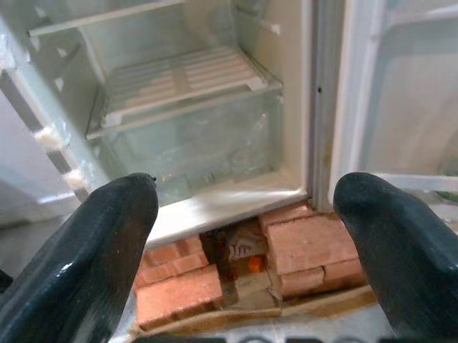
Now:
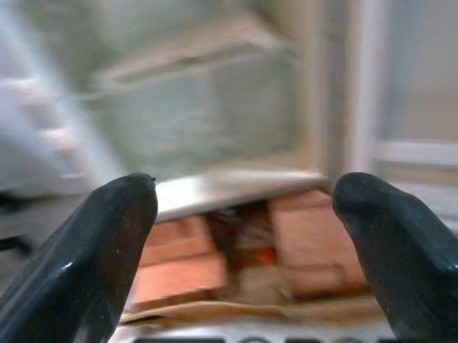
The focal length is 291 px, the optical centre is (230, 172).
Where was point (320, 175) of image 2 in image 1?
[305, 192]
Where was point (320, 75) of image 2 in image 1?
[307, 114]
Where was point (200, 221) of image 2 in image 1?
[195, 240]
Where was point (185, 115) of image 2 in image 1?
[184, 146]
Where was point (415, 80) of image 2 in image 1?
[387, 127]
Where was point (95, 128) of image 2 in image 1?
[100, 163]
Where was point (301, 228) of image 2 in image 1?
[291, 239]
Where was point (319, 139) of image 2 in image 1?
[303, 163]
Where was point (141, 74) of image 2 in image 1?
[146, 113]
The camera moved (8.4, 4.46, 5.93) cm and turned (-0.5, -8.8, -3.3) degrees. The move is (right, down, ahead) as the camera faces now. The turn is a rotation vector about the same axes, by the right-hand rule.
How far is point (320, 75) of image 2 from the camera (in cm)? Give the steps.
In image 1: (307, 114)
Lens distortion: small
With the camera's turn undone = (307, 114) rotated by (0.5, 8.8, 3.3) degrees = (361, 114)
Parallax in x = 361 - 320 = 41 px
Pixels from centre = 361 - 230 = 131 px
Depth = (focal length * move right - pixels from centre * move ahead) / parallax = (291 * 8.4 - 131 * 5.93) / 41 = (2444.4 - 776.83) / 41 = 1667.57 / 41 = 40.7 cm
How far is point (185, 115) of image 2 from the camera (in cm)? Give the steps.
In image 1: (184, 146)
Lens distortion: small
With the camera's turn undone = (184, 146) rotated by (0.5, 8.8, 3.3) degrees = (231, 142)
Parallax in x = 231 - 185 = 46 px
Pixels from centre = 231 - 230 = 1 px
Depth = (focal length * move right - pixels from centre * move ahead) / parallax = (291 * 8.4 - 1 * 5.93) / 46 = (2444.4 - 5.93) / 46 = 2438.47 / 46 = 53.0 cm
